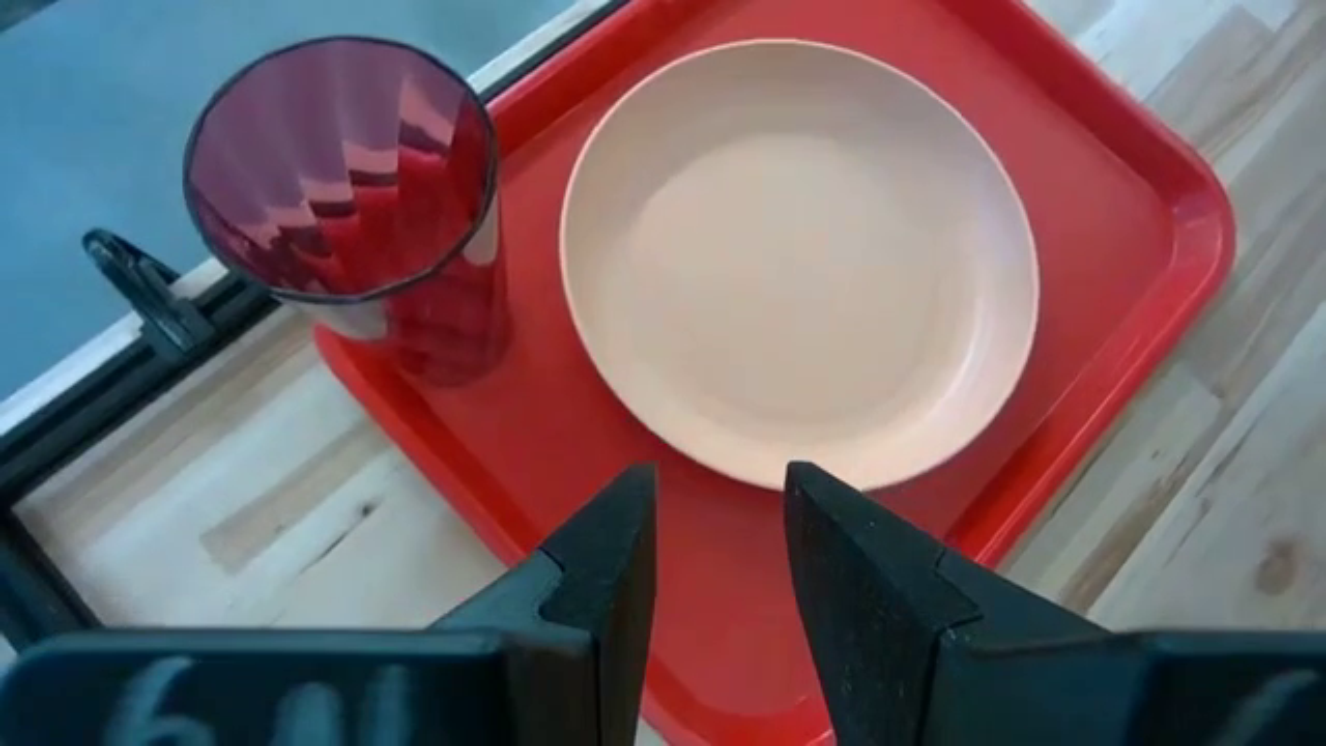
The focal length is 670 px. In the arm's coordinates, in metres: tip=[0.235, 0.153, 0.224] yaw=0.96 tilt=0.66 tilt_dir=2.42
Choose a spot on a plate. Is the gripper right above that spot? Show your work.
Plate: pixel (802, 280)
Where the gripper would land: (649, 557)
Offset right in the image: about 0.083 m
Offset up in the image: about 0.148 m
Image right, in the arm's axes = (cos(yaw), sin(yaw)) = (cos(0.96), sin(0.96)) = (0.574, 0.819)
Image up, in the arm's axes = (-sin(yaw), cos(yaw)) = (-0.819, 0.574)
Move = offset right * image right + offset up * image up = 0.083 * (0.574, 0.819) + 0.148 * (-0.819, 0.574) = (-0.074, 0.153) m
Target = tip + move = (0.235, 0.153) + (-0.074, 0.153) = (0.161, 0.306) m
Distance to move = sqrt((-0.074)^2 + 0.153^2) = 0.170 m
Lined up (within 0.02 m)? 0.170 >= 0.02, so no
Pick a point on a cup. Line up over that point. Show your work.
Cup: pixel (342, 141)
Where the gripper would land: (649, 557)
Offset right in the image: about -0.118 m
Offset up in the image: about 0.137 m
Image right, in the arm's axes = (cos(yaw), sin(yaw)) = (cos(0.96), sin(0.96)) = (0.574, 0.819)
Image up, in the arm's axes = (-sin(yaw), cos(yaw)) = (-0.819, 0.574)
Move = offset right * image right + offset up * image up = -0.118 * (0.574, 0.819) + 0.137 * (-0.819, 0.574) = (-0.180, -0.018) m
Target = tip + move = (0.235, 0.153) + (-0.180, -0.018) = (0.055, 0.135) m
Distance to move = sqrt((-0.180)^2 + (-0.018)^2) = 0.181 m
Lined up to begin with (within 0.02 m)? 0.181 >= 0.02, so no
